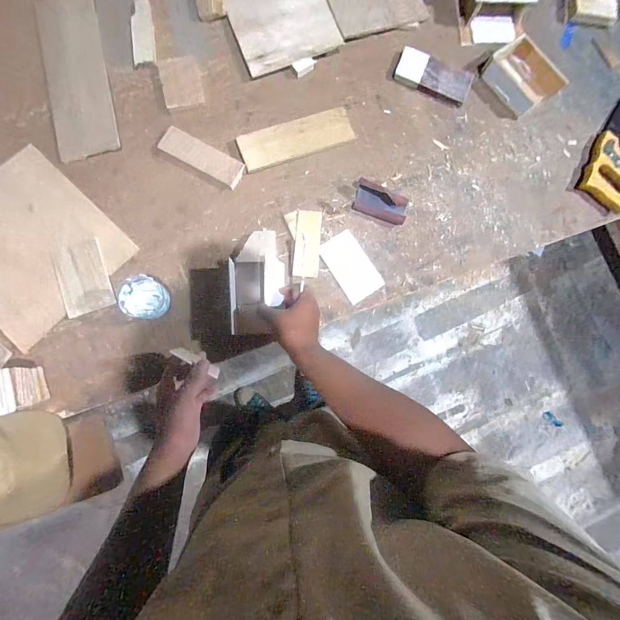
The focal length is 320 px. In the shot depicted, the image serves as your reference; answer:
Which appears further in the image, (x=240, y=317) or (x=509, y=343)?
(x=509, y=343)

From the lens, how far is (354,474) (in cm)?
31.0

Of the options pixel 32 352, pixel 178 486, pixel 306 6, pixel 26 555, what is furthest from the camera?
pixel 26 555

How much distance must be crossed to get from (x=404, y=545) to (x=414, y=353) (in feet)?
3.94

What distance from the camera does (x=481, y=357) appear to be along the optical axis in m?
1.39

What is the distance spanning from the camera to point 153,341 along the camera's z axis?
0.57 meters

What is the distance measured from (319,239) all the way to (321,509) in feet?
1.47

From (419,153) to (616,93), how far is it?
0.46 meters

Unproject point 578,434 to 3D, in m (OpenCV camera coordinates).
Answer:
(1.163, 0.539, 1.372)

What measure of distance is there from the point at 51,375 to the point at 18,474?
0.15 meters

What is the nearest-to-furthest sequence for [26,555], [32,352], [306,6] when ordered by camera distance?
1. [32,352]
2. [306,6]
3. [26,555]

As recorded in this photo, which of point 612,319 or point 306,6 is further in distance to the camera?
point 612,319

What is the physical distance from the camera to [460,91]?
633 millimetres

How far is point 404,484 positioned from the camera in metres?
0.33

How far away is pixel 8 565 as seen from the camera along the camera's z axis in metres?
1.25

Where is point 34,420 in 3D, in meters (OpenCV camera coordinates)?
(-0.449, 0.180, 0.516)

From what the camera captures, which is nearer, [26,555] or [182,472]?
[182,472]

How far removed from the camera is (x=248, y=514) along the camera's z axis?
0.999 ft

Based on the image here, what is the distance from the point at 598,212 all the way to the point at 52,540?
2.14 meters

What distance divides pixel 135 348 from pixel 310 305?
0.33m

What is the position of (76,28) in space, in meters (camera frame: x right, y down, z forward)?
(-0.434, -0.523, 0.589)

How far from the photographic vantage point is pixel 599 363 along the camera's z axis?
1.37 metres

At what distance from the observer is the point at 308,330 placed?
46.2 centimetres
